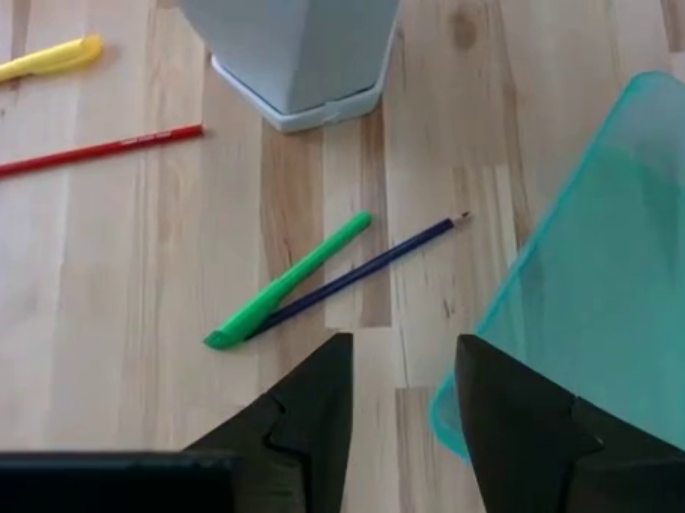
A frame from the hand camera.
(1) To move the red pencil seen at (89, 152) off the picture by the shortest route, should it be slid left or right?
Solution: left
(2) Turn the picture a quarter turn clockwise: would the green pen seen at (230, 335) be above or below the yellow pen seen at (69, 54)?
Solution: below
(3) Explaining to a person looking back at the camera: is the dark pencil seen at (359, 272) on their right or left relative to the yellow pen seen at (69, 54)?
Solution: left
(4) To set a sponge in the same half of the image as the part of the translucent teal tray seen at (670, 302), should the robot put it in the left or right half?
Solution: right
(5) To slide the red pencil seen at (89, 152) toward the dark pencil seen at (359, 272), which way should I push it, right or left, from the camera's view?
Solution: right
